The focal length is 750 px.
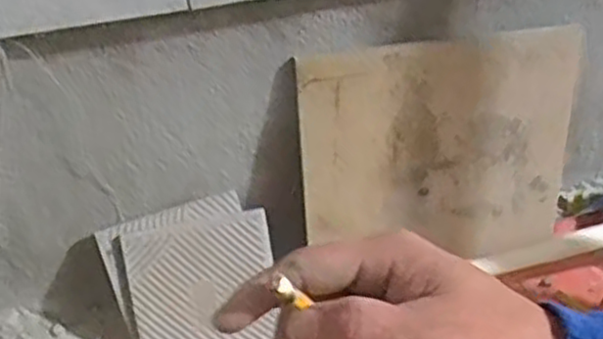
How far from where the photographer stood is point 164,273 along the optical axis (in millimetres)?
796

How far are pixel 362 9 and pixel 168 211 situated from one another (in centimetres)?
28.4

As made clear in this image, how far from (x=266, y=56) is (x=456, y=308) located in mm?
460

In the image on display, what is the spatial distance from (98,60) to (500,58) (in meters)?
0.378

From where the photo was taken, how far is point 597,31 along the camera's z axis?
81.8 cm

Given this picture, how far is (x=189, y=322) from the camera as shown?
0.806 metres

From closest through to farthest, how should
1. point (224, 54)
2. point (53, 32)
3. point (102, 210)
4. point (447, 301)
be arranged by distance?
point (447, 301), point (53, 32), point (224, 54), point (102, 210)

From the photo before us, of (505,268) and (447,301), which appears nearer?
(447,301)

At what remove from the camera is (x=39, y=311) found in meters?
0.858

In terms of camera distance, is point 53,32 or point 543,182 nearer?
point 53,32

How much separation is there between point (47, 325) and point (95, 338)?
59 mm

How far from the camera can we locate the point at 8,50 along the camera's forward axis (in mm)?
623

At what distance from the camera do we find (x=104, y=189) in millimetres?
755

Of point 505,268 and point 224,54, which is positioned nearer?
point 224,54

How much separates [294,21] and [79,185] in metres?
0.261

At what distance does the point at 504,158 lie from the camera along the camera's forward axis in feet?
2.701

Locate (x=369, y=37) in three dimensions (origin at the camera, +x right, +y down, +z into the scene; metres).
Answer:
(0.065, -0.127, 0.719)

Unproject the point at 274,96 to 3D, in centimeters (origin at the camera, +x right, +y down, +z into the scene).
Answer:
(-2.6, -7.1, 73.8)

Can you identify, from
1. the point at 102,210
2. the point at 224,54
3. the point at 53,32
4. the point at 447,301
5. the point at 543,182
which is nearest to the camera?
the point at 447,301

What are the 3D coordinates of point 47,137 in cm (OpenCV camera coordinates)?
(-22.8, -2.9, 69.6)

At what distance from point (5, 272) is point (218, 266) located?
222 millimetres

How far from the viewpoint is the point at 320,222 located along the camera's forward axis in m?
0.809

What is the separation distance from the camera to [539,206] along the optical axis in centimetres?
88.1
